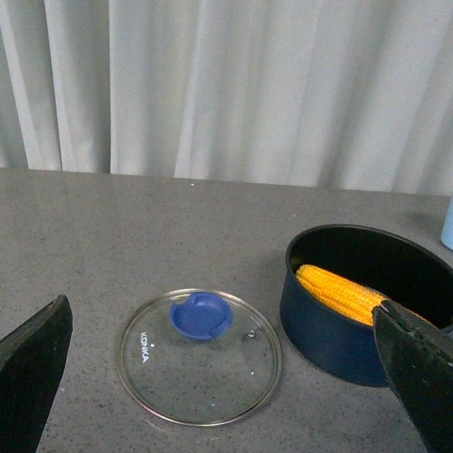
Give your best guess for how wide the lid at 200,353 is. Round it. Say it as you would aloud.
Sixteen centimetres.
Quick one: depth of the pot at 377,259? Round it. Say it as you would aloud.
Forty-five centimetres.
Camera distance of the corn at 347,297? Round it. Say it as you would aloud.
Thirty-seven centimetres.
